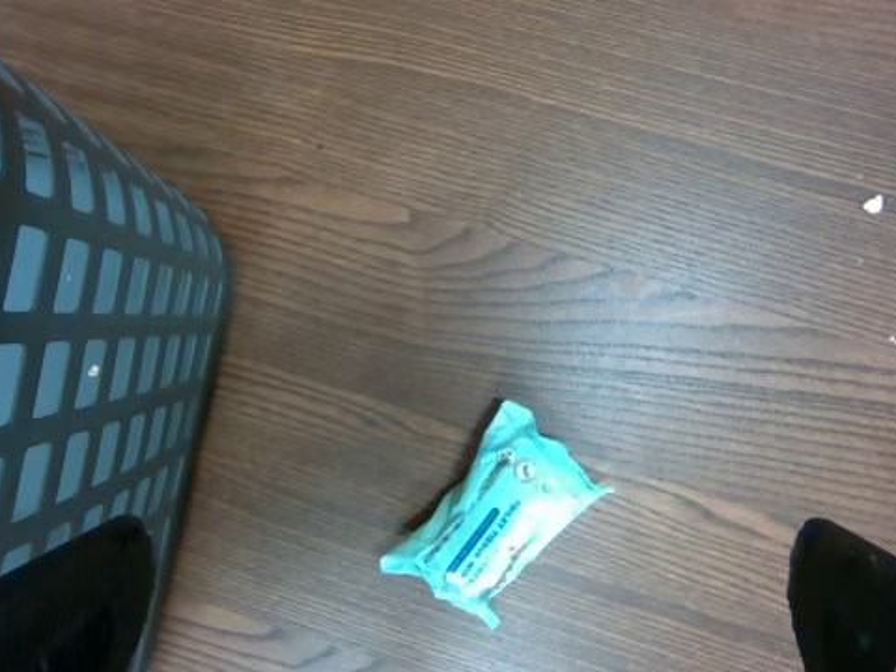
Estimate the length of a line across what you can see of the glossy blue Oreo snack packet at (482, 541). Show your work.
True size ≈ 11.4 cm
Edges: (439, 598), (559, 443)
Apparent size = √((559 − 439)² + (598 − 443)²) = 196 px
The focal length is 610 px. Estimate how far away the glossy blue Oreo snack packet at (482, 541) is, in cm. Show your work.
Depth = focal length × true size / apparent size = 610 × 11.4 / 196 = 35.5 cm
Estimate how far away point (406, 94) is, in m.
0.389
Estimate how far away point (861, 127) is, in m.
0.376
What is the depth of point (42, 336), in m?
0.211
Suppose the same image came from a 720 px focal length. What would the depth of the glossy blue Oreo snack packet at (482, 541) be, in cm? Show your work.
Depth = focal length × true size / apparent size = 720 × 11.4 / 196 = 41.9 cm
